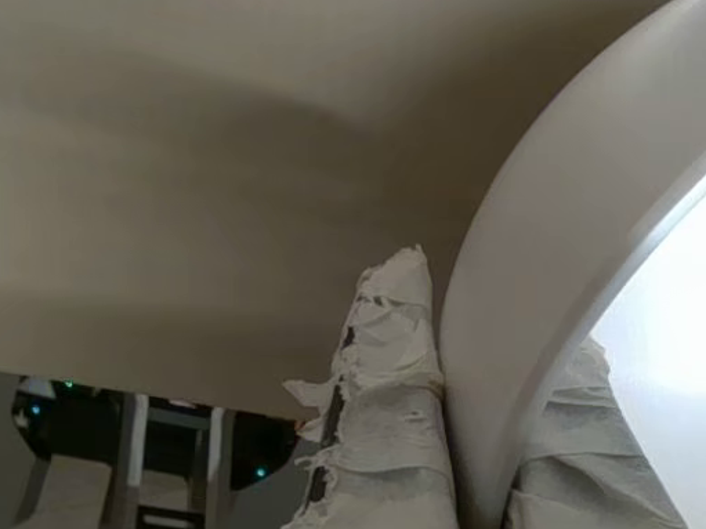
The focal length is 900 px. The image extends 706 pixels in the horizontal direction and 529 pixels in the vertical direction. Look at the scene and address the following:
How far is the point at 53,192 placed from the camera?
0.639 feet

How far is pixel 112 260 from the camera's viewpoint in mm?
199

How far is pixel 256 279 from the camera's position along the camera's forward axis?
0.205 m

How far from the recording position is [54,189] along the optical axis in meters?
0.195

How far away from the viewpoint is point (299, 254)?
0.673 feet

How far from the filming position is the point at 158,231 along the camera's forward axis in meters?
0.201
